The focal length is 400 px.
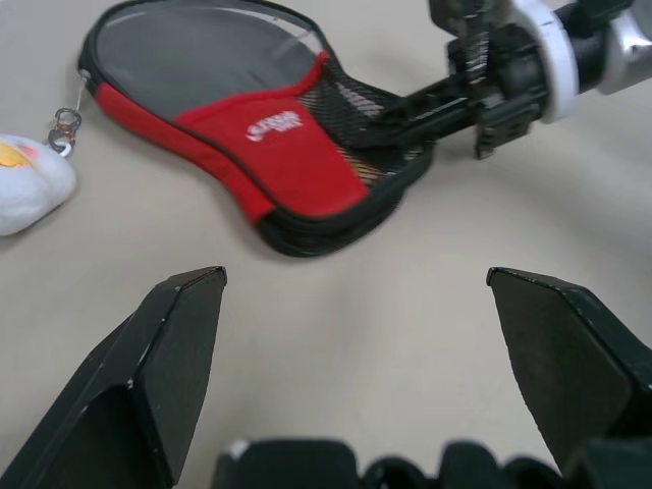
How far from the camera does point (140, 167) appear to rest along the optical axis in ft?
0.78

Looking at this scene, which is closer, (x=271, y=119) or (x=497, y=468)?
(x=497, y=468)

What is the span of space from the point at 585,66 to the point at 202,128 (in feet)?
0.72

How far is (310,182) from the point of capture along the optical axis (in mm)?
236

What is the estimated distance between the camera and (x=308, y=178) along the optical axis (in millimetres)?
237

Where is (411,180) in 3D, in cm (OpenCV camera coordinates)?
(5.4, -4.1, 25.6)

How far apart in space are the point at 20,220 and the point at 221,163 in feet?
0.34

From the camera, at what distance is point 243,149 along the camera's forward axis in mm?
242

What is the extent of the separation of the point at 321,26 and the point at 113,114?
0.669 feet

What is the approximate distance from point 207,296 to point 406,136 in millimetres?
179

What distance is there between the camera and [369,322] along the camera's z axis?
20.0cm

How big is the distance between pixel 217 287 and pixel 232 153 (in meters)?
0.16

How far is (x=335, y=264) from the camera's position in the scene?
21.9 cm

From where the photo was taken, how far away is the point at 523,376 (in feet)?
0.28

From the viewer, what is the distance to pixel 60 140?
0.777 feet

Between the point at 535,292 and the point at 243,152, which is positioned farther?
the point at 243,152

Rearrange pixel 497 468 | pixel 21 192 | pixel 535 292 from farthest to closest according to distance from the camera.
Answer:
pixel 21 192
pixel 535 292
pixel 497 468

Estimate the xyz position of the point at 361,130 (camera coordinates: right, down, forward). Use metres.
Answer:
(0.022, -0.074, 0.259)

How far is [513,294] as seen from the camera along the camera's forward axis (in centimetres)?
9.3

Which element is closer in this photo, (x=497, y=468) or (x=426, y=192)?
(x=497, y=468)

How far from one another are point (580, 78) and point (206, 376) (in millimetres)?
238

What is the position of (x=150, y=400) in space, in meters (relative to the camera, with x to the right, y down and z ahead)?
(-0.027, 0.024, 0.061)

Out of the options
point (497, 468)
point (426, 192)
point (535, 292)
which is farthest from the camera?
point (426, 192)
